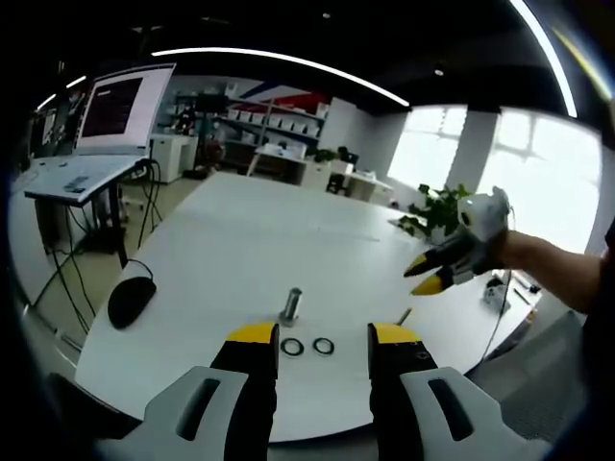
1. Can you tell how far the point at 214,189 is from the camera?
30.4 in
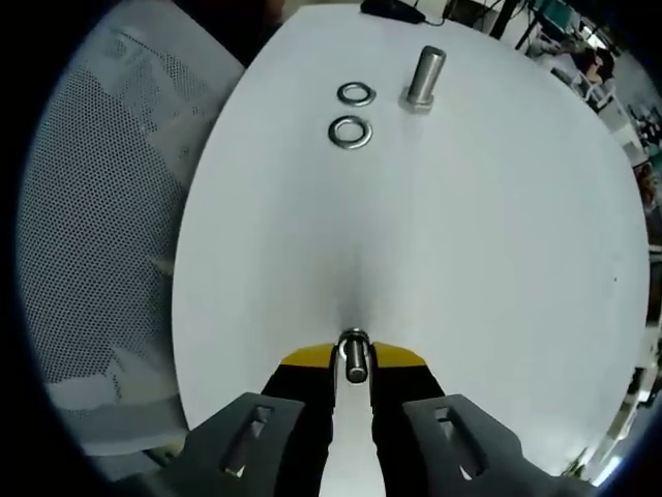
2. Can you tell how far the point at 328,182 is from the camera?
6.1 in
